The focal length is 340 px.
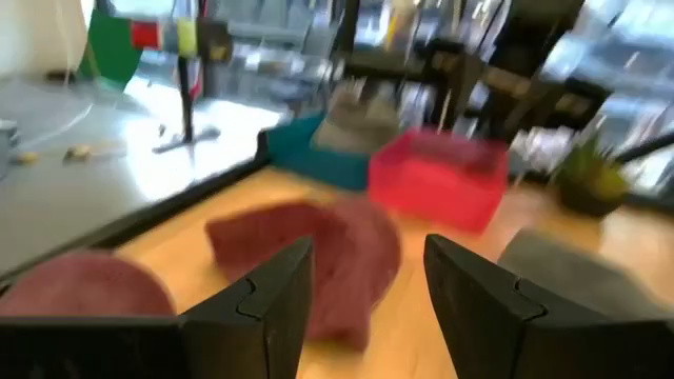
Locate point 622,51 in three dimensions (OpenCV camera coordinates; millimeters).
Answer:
(1990, -997, 2376)

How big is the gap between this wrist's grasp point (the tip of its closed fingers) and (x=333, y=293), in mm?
191

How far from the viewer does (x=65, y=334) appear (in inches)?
1.37

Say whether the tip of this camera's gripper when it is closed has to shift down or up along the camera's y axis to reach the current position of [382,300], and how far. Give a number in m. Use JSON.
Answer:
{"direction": "down", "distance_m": 0.087}

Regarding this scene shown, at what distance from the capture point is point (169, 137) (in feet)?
9.849

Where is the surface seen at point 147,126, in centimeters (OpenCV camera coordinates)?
(-181.9, -62.3, 320.6)

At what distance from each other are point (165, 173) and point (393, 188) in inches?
90.62

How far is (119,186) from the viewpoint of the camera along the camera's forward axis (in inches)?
84.01

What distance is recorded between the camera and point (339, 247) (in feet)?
1.068

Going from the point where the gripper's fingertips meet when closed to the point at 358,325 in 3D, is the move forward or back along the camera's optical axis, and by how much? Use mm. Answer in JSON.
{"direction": "forward", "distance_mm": 161}

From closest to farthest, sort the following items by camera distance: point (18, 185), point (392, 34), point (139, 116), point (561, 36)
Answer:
point (561, 36), point (392, 34), point (18, 185), point (139, 116)

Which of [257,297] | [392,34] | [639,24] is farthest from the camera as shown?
[639,24]

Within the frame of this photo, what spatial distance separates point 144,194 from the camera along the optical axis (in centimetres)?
209.8

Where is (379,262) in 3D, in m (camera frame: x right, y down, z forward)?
(0.037, 0.065, 0.319)

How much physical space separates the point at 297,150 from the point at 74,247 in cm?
31.1

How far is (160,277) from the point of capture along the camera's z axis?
12.91 inches

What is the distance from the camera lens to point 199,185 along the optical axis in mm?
470

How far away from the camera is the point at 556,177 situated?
56.9 cm

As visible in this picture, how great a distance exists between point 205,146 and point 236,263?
2.827m

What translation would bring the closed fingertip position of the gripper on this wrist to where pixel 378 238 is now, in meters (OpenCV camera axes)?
(0.027, 0.025, 0.217)

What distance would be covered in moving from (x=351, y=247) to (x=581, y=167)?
1.399 feet

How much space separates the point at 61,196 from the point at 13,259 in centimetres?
58.9

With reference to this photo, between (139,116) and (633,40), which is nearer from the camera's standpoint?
(633,40)

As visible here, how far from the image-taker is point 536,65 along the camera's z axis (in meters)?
0.368

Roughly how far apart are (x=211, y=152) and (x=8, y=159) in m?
1.290

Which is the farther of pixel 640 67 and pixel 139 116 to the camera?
pixel 139 116
